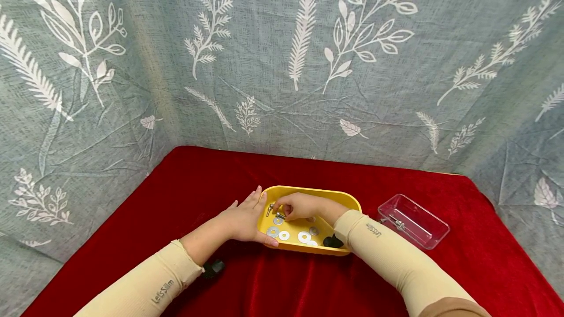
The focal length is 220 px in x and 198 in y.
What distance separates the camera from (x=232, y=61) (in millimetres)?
524

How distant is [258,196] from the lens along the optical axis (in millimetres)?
519

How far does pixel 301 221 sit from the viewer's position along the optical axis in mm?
553

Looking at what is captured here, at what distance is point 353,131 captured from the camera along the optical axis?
64.4 cm

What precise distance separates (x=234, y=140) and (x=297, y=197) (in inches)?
13.03

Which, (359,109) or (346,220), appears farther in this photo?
(359,109)

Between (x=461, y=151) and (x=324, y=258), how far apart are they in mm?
567

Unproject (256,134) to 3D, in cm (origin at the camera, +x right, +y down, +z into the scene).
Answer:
(-10.9, -8.0, 68.1)

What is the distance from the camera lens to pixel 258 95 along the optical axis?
0.58m

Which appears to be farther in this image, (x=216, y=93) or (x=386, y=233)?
(x=216, y=93)

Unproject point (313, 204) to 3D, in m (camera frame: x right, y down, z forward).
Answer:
(0.047, 0.114, 0.478)

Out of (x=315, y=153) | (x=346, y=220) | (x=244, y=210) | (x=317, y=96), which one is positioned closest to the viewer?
(x=346, y=220)

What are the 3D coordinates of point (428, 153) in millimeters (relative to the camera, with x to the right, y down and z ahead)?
(435, -14, 690)

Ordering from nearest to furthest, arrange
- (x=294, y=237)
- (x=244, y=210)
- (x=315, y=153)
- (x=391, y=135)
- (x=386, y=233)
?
(x=386, y=233), (x=244, y=210), (x=294, y=237), (x=391, y=135), (x=315, y=153)

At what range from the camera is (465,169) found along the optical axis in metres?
0.74

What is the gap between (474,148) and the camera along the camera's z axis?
679 mm

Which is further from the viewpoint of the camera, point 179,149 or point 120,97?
point 179,149

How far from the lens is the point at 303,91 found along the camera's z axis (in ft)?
1.85

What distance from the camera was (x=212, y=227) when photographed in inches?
15.01

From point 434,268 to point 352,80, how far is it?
0.45 metres

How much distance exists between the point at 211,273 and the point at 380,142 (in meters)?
0.58

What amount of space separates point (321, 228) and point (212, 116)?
0.47 meters

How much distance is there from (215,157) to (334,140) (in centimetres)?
39.5
